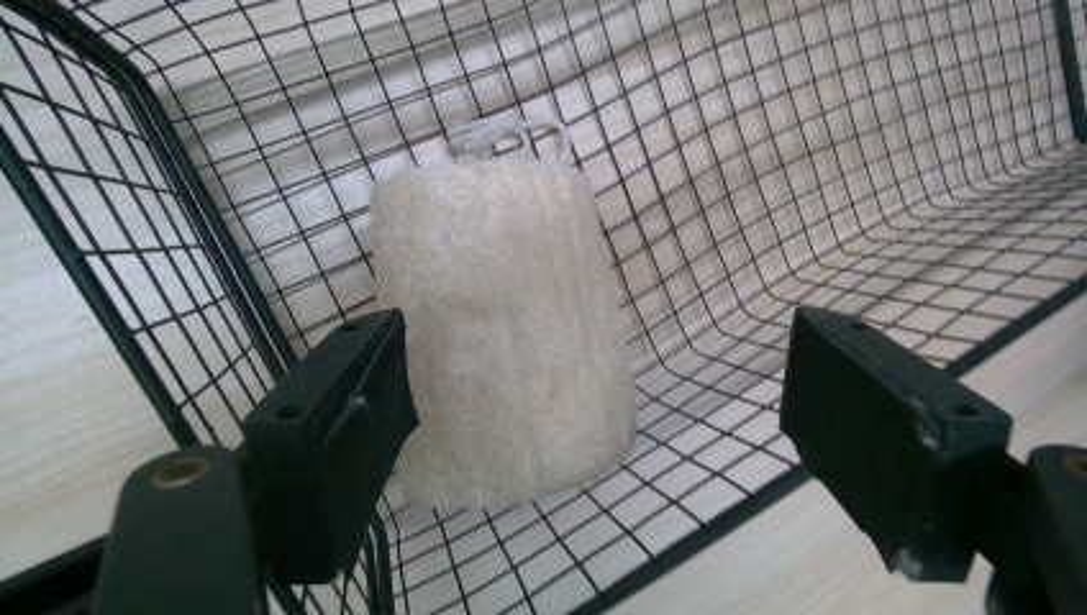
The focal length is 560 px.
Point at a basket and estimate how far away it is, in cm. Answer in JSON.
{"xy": [831, 155], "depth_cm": 22.1}
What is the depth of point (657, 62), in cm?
19.3
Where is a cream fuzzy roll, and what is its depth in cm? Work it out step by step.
Pixel: (496, 278)
Opposite edges: (483, 163), (525, 498)
Size in the image = sqrt((525 - 483)^2 + (498 - 163)^2) = 338 px
Physical size: about 7.4 cm
Distance from the camera = focal length * physical size / size in the image = 560 * 7.4 / 338 = 12.3 cm
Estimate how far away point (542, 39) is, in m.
0.179
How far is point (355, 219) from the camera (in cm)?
16.6
